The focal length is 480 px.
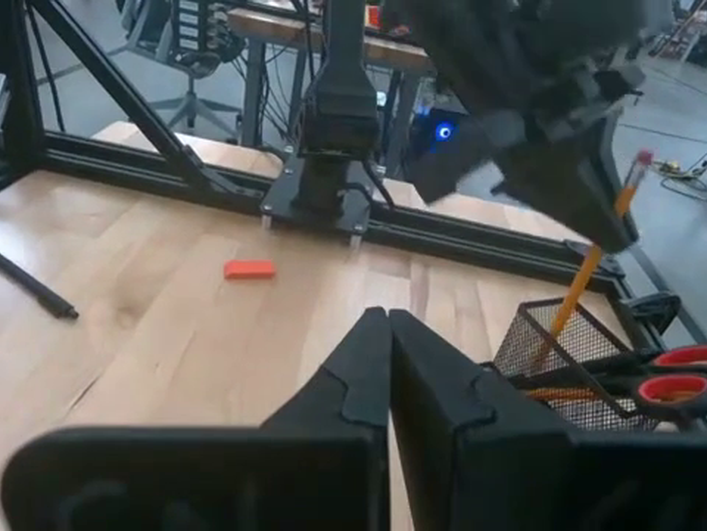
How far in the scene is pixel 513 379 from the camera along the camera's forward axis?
1.242ft

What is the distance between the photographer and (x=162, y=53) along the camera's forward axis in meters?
2.337

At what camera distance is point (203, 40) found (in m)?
1.825

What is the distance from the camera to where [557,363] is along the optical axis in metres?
0.338

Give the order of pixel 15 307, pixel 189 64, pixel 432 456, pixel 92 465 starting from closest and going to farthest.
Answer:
pixel 92 465
pixel 432 456
pixel 15 307
pixel 189 64

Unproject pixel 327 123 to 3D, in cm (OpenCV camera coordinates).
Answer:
(-2.7, -14.9, 50.1)

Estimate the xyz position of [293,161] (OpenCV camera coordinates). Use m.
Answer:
(-0.082, -0.142, 0.656)

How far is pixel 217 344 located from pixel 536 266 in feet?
1.254

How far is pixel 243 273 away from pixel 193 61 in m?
2.188

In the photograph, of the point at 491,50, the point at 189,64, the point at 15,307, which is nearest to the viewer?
the point at 491,50

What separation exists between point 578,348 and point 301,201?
0.341 m

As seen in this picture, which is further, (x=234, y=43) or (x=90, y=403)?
(x=234, y=43)

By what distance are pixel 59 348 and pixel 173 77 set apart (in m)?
2.918

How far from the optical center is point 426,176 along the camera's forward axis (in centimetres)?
26.4

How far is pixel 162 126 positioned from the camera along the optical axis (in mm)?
533

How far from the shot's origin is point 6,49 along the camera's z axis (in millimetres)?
493

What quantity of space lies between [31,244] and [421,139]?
2.253 metres

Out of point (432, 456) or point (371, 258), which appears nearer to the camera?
point (432, 456)

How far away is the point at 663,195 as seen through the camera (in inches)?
136.93

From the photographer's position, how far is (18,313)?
38.4cm

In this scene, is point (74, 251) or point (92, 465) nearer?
point (92, 465)

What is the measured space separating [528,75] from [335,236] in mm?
332

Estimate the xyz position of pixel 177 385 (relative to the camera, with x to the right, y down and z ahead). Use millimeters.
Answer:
(-133, 90, 357)
